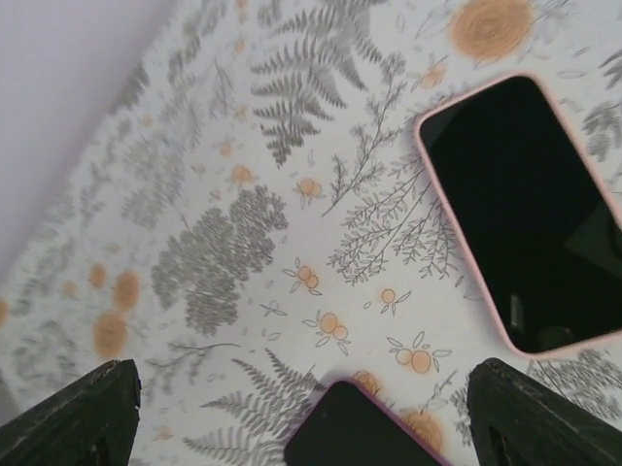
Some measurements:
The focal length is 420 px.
Input: Exercise: find the lateral displacement from the fingertips to the pale pink phone case seen at (620,218).
A. left 6.5 in
B. right 6.5 in
Output: B.
Input: what's the forward distance to the pale pink phone case seen at (620,218) from the fingertips along the approach axis
A. 2.1 in
B. 7.9 in
C. 5.1 in
D. 3.3 in
Output: C.
